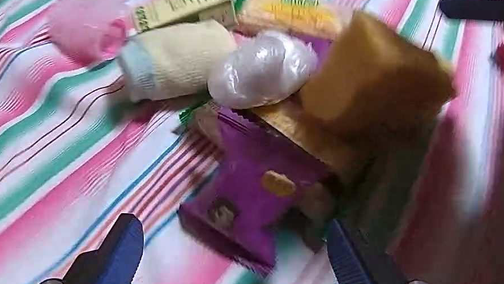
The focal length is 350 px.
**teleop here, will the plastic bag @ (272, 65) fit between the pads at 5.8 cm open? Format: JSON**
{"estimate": true}

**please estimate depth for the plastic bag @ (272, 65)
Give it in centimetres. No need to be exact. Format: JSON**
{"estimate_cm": 17}

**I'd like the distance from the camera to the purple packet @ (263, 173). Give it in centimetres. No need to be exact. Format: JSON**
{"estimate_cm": 14}

